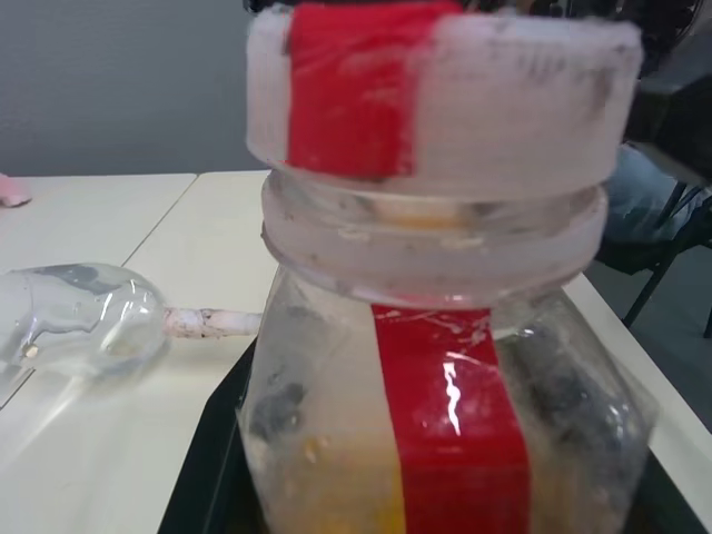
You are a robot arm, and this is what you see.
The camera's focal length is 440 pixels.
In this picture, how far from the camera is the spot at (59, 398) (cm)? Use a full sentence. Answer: The z-distance from the camera to the spot at (59, 398) is 24.3 centimeters.
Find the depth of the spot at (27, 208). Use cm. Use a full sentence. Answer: The depth of the spot at (27, 208) is 48.3 centimeters.
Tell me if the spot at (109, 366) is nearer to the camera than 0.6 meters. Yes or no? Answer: yes
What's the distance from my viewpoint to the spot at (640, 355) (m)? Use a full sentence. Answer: Along the camera's viewing axis, the spot at (640, 355) is 0.274 meters out.
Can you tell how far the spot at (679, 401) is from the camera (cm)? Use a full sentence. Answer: The spot at (679, 401) lies at roughly 24.2 centimeters from the camera.
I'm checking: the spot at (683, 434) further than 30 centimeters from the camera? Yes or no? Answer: no
